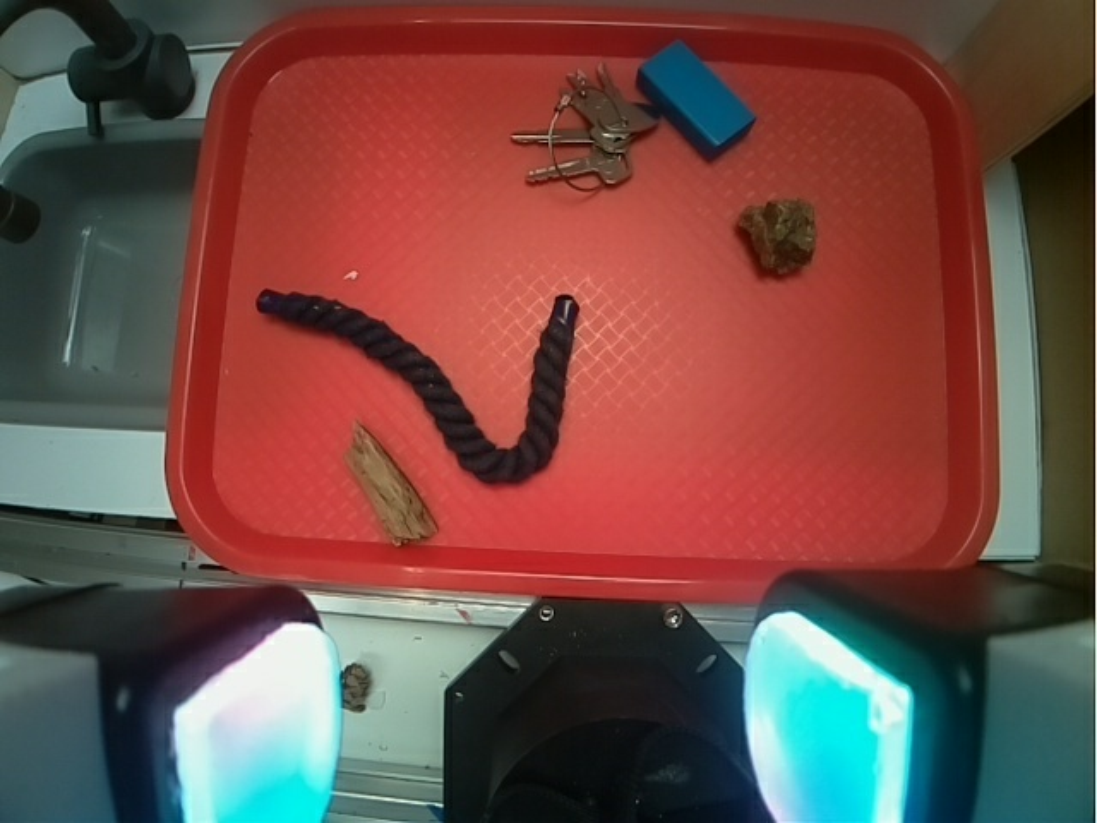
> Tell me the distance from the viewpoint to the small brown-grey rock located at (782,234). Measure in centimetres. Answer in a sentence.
From the viewpoint of this photo, the small brown-grey rock located at (782,234) is 27.0 centimetres away.
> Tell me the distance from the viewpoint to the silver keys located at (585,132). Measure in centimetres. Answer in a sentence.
From the viewpoint of this photo, the silver keys located at (585,132) is 29.9 centimetres away.
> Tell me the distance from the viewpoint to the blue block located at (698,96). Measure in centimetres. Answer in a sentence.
From the viewpoint of this photo, the blue block located at (698,96) is 28.9 centimetres away.
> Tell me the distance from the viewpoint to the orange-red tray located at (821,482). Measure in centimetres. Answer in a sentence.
From the viewpoint of this photo, the orange-red tray located at (821,482) is 28.1 centimetres away.
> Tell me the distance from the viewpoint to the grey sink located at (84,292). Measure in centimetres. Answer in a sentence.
From the viewpoint of this photo, the grey sink located at (84,292) is 32.5 centimetres away.
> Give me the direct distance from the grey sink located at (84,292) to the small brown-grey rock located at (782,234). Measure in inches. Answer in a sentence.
The distance from the grey sink located at (84,292) to the small brown-grey rock located at (782,234) is 15.6 inches.
